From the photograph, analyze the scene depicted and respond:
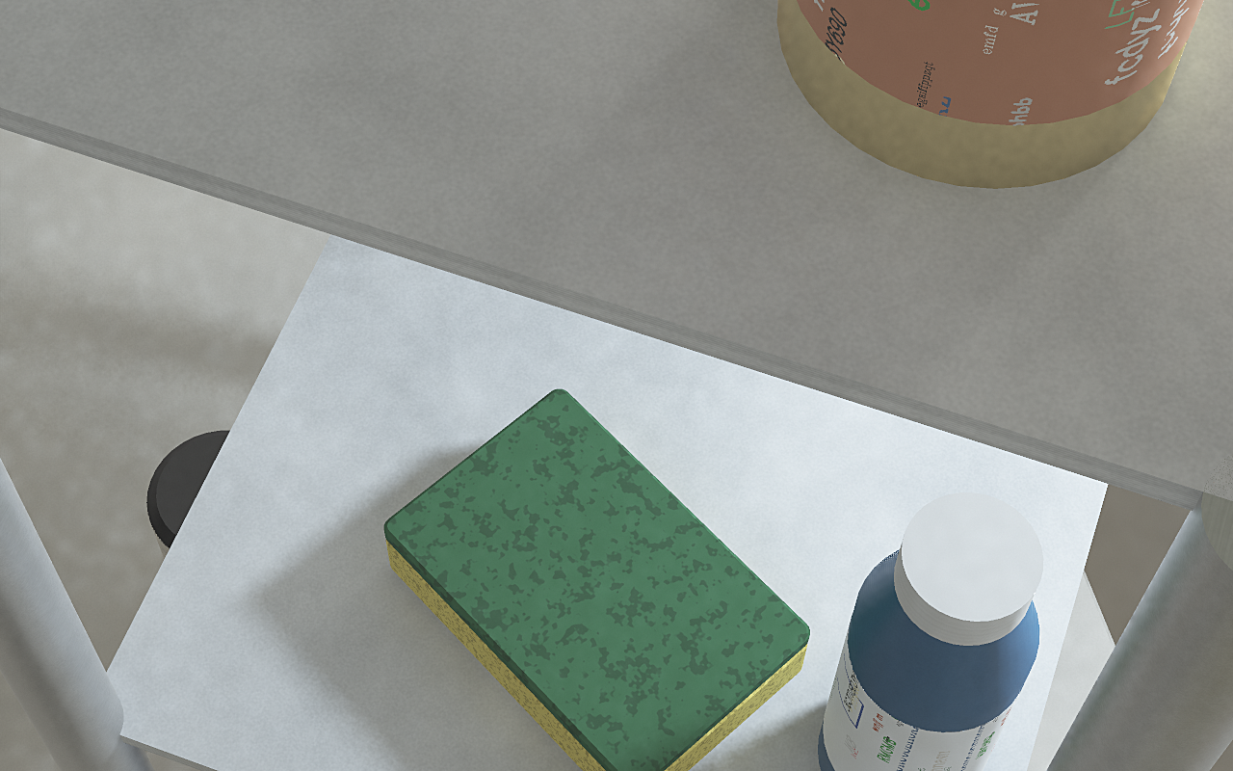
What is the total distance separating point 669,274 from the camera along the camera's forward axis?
299mm

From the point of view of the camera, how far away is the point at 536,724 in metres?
0.572

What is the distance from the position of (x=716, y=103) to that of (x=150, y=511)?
0.508 m

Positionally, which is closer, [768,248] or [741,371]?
[768,248]

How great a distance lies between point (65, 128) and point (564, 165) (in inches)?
2.78

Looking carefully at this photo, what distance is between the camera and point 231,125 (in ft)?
1.016

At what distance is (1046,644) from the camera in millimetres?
585

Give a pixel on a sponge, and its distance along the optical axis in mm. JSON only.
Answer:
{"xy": [595, 594], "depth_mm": 563}

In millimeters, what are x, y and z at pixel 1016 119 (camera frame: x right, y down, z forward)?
(53, -35, 292)

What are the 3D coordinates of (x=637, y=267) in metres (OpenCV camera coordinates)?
(0.003, -0.016, 0.299)

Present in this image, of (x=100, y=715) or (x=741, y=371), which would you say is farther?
(x=741, y=371)

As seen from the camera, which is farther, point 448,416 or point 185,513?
point 185,513

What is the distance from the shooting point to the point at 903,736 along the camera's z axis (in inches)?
19.84

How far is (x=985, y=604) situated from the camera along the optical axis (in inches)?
18.05

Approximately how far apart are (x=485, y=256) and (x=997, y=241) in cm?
7.0

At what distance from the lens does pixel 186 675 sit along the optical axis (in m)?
0.577

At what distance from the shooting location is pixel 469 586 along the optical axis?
563mm
